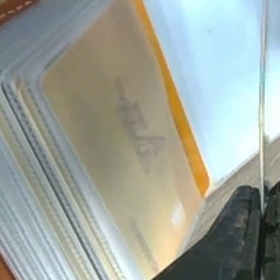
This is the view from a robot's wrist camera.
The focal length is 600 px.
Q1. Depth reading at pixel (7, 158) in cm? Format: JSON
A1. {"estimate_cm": 15.5}

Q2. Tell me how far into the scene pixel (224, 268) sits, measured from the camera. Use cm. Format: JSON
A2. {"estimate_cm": 9.1}

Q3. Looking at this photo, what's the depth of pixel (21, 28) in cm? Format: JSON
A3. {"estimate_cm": 16.7}

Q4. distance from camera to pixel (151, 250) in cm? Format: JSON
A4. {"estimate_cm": 19.3}

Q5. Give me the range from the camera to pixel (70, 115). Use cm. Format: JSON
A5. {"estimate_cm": 15.9}

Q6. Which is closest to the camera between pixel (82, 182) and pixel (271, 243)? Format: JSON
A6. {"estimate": "pixel (271, 243)"}

